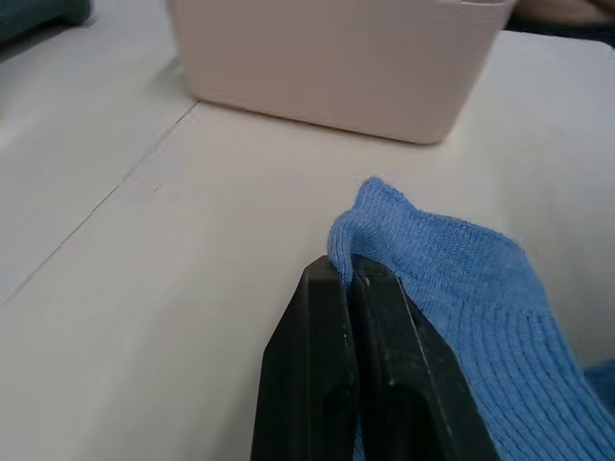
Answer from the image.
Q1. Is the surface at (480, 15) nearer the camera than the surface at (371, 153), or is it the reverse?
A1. The surface at (480, 15)

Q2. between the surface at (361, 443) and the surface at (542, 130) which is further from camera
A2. The surface at (542, 130)

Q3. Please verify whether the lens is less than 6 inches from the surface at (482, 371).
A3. Yes

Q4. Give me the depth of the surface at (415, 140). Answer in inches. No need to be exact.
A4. 11 inches

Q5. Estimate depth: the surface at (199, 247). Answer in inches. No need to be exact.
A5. 8 inches

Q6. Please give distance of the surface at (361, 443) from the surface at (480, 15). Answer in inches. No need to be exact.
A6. 9 inches

